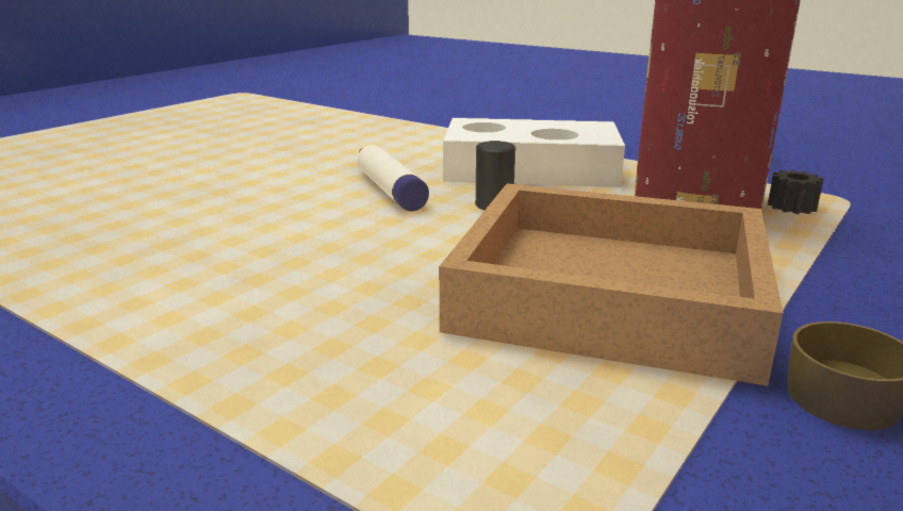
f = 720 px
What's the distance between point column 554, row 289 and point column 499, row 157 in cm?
14.1
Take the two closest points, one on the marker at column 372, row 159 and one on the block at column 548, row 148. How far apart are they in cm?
2.5
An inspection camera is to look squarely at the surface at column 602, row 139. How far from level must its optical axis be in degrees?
89
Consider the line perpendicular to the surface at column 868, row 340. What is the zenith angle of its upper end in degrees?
89
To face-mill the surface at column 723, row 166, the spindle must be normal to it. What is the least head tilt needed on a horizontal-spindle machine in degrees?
0
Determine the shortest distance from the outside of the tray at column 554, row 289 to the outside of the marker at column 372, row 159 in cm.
5.3
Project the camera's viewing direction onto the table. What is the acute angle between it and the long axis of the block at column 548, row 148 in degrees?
85
